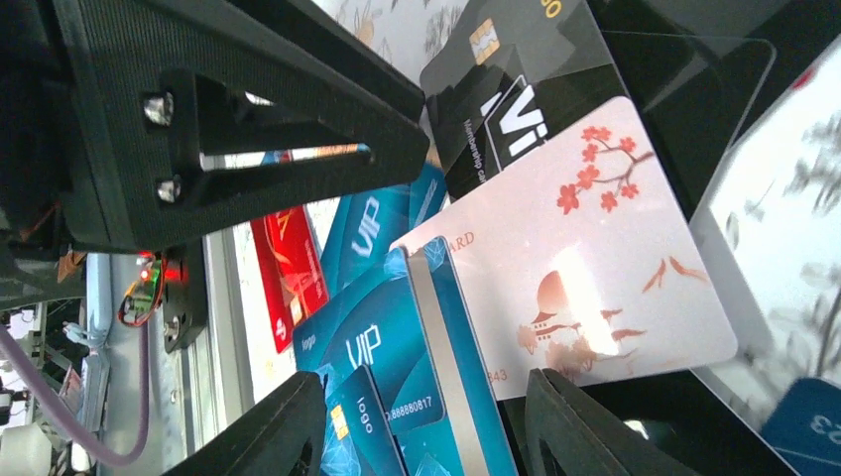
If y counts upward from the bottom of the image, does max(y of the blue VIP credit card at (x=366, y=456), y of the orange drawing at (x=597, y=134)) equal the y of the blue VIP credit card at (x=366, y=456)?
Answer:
No.
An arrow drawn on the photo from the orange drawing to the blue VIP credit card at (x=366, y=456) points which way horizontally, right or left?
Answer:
Left.
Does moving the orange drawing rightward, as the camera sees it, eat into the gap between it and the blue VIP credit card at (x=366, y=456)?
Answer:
No.
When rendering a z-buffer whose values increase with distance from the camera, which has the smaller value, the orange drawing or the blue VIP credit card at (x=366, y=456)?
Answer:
The orange drawing.
